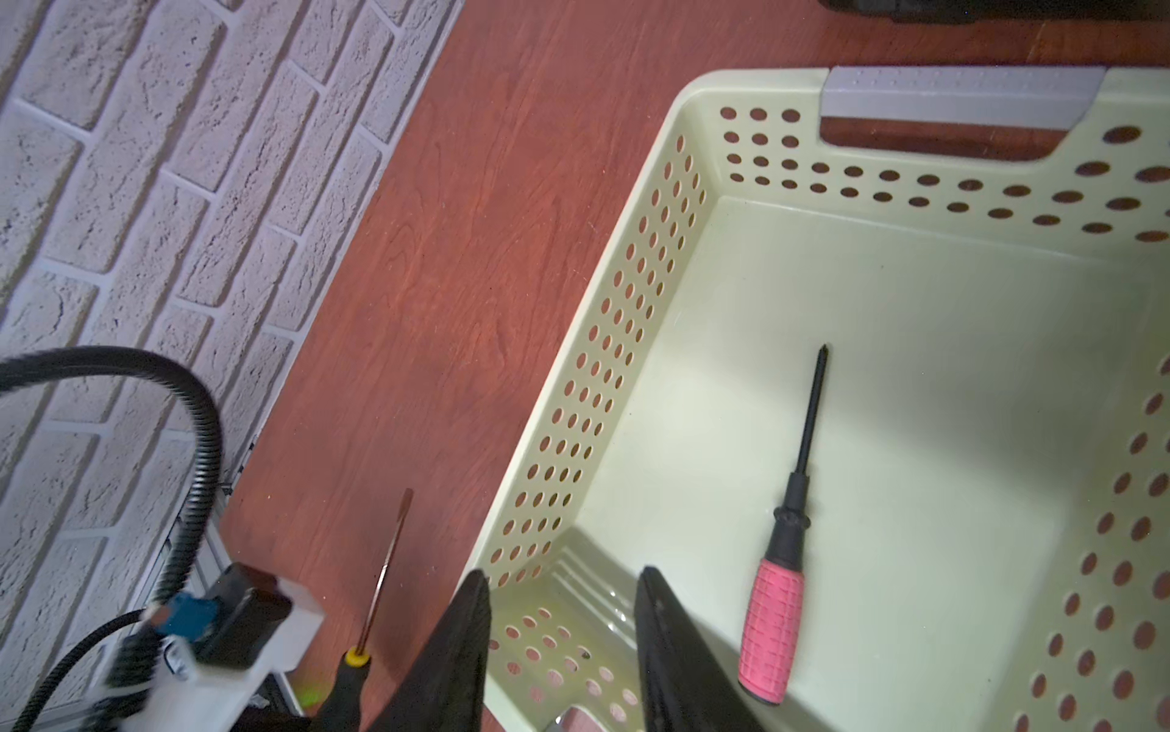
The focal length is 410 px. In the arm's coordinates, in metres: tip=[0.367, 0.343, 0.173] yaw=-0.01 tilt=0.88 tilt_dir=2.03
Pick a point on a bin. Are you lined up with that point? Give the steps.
Bin: pixel (616, 330)
Spot straight below the gripper: (705, 539)
Offset right in the picture ≈ -0.030 m
Offset up in the picture ≈ 0.104 m
Picture right, in the arm's axes = (cos(yaw), sin(yaw)) = (cos(-0.01), sin(-0.01)) = (1.000, -0.010)
Picture up, in the arm's axes = (-sin(yaw), cos(yaw)) = (0.010, 1.000)
Move = offset right × picture right + offset up × picture up = -0.030 × (1.000, -0.010) + 0.104 × (0.010, 1.000) = (-0.029, 0.104) m
Goal = tip + move = (0.367, 0.343) + (-0.029, 0.104) = (0.338, 0.447) m
Distance to move = √((-0.029)² + 0.104²) = 0.108 m
Lined up (within 0.02 m)? 0.108 ≥ 0.02, so no
